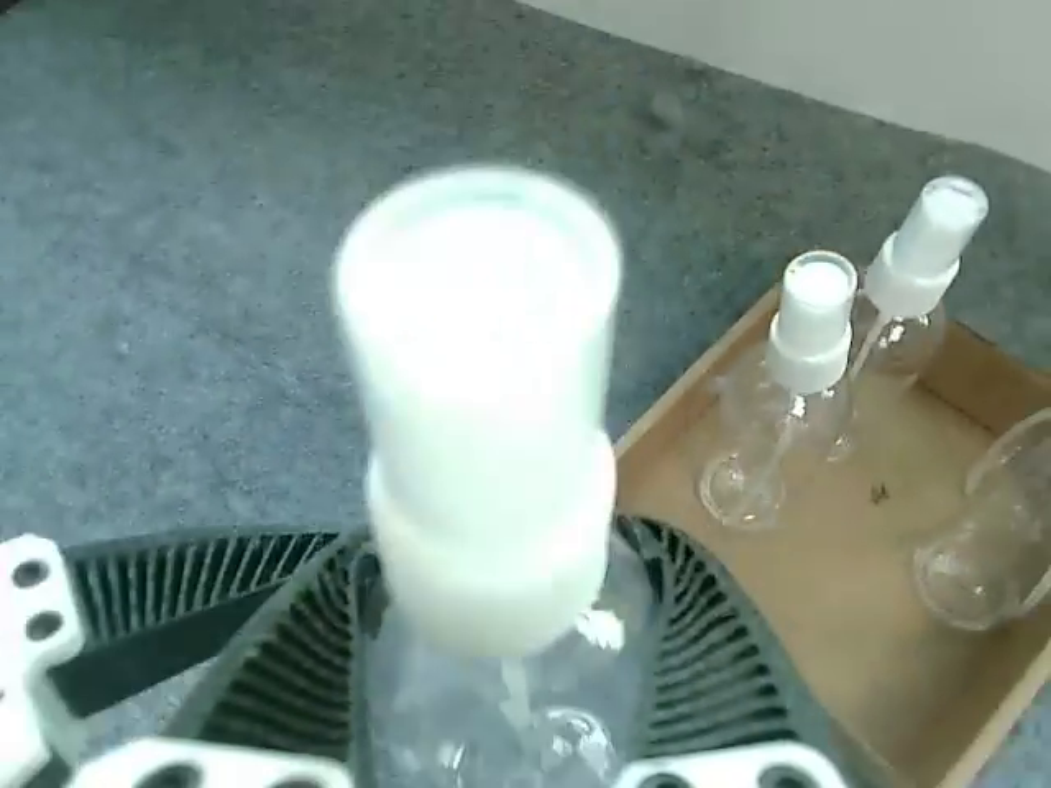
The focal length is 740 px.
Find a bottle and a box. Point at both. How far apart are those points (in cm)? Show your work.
Bottle: pixel (785, 406), depth ≈ 22.4 cm
Box: pixel (928, 696), depth ≈ 27.0 cm
Difference across the image ≈ 12.6 cm
Depth difference = 27.0 - 22.4 = 4.6 cm
Total distance = √(difference across the image² + depth difference²) = √(12.6² + 4.6²) = 13.4 cm
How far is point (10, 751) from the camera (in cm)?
10.2
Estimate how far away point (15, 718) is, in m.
0.11
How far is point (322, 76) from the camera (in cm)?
46.7
